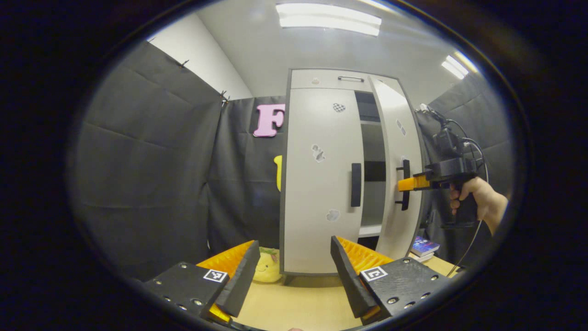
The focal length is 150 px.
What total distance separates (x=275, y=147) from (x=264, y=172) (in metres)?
0.217

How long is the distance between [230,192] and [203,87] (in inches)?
38.41

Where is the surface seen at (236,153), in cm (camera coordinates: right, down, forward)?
(-42.8, -11.9, 105.4)

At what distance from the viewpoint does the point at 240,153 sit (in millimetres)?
1054

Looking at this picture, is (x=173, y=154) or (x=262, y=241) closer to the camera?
(x=173, y=154)

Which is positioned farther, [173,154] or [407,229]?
[173,154]

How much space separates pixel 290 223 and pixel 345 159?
301mm

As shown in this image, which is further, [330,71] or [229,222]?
[229,222]

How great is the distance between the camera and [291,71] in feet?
1.813

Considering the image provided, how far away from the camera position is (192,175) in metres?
0.814

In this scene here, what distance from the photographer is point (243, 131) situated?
1.093 metres

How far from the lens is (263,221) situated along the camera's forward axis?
987mm

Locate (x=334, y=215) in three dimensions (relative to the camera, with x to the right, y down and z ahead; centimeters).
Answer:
(13.5, 18.0, 44.2)

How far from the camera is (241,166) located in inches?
40.89

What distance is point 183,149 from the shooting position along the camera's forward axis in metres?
0.743

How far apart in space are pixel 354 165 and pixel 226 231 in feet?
3.419

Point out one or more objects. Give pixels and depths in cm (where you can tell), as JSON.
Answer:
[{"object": "double-door shoe cabinet", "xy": [321, 184], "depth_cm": 45.8}, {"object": "wooden bench", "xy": [294, 303]}, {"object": "yellow plush toy", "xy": [268, 266], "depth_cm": 51.2}]

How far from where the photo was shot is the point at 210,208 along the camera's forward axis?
0.950m
